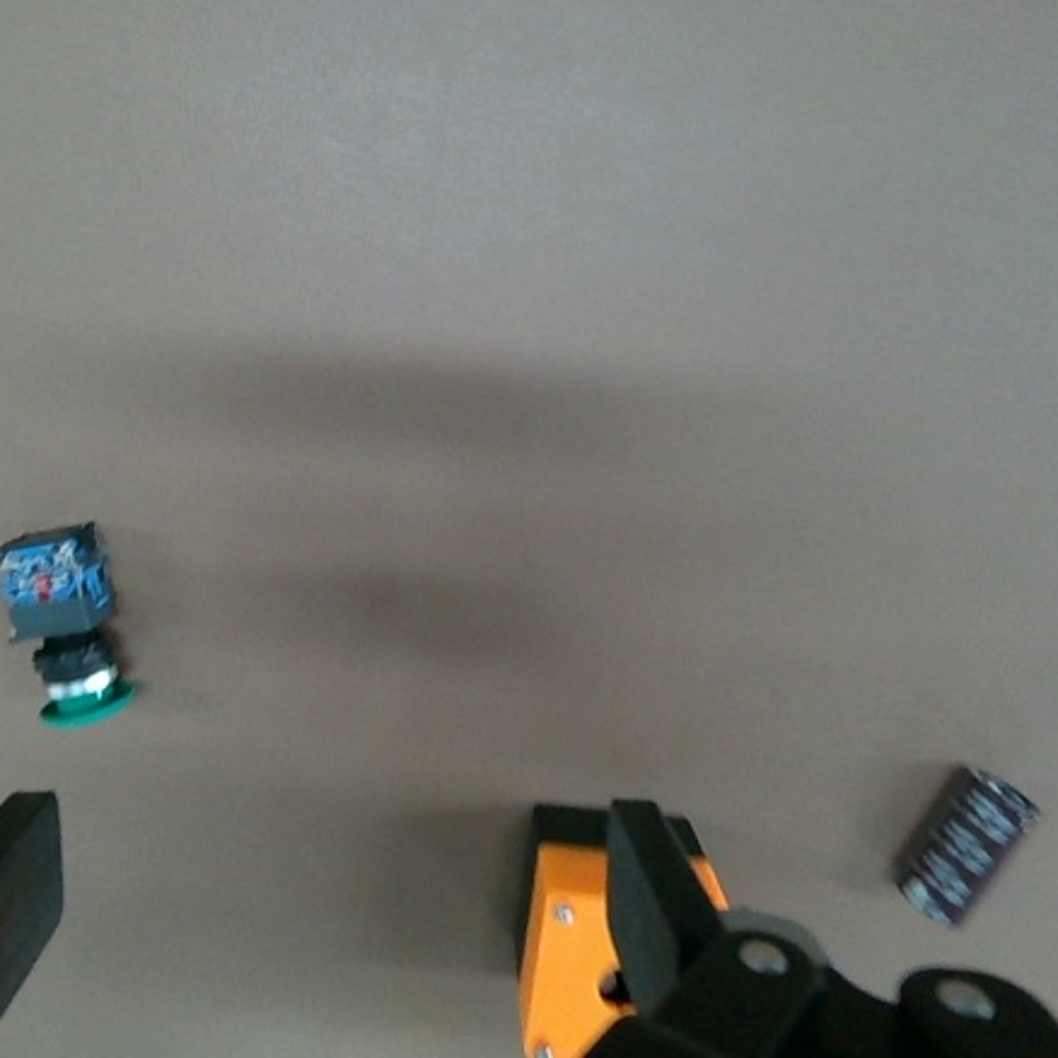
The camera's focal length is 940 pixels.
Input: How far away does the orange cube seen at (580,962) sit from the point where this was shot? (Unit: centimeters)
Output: 36.1 centimeters.
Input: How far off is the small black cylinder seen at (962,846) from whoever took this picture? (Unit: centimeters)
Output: 38.8 centimeters.
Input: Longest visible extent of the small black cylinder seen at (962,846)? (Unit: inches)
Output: 2.6 inches.
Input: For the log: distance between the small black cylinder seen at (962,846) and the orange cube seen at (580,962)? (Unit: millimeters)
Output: 171 millimeters.
